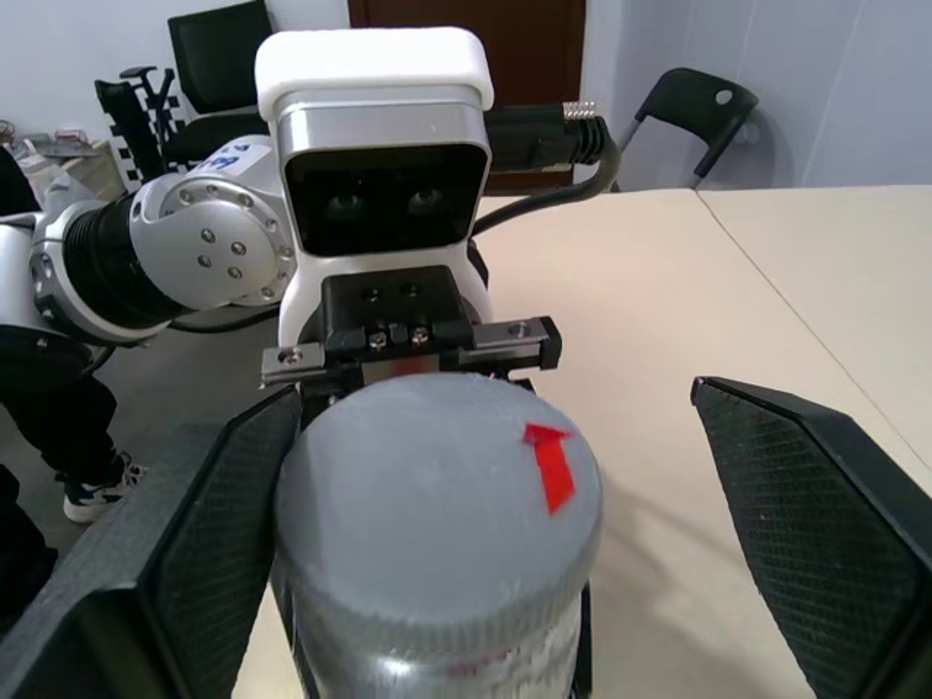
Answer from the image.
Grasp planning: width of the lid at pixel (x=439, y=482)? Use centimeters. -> About 4.6cm.
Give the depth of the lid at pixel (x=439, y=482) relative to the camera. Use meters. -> About 0.082m.
